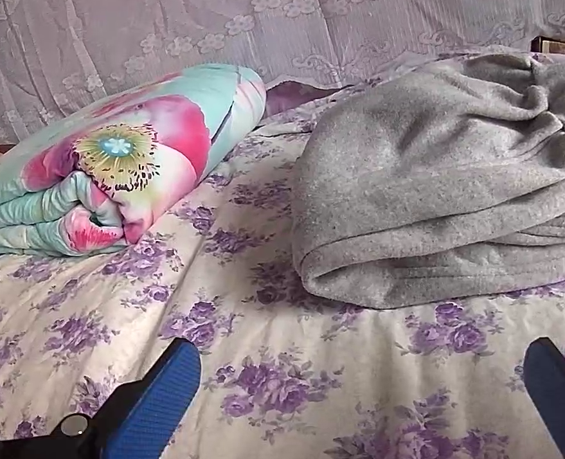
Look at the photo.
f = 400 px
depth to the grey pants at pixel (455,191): 207 millimeters
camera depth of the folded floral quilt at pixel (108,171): 308 millimeters
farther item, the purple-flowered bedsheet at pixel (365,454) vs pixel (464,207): pixel (464,207)
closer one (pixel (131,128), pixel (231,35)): pixel (131,128)
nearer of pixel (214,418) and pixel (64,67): pixel (214,418)
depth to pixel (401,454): 139 millimeters
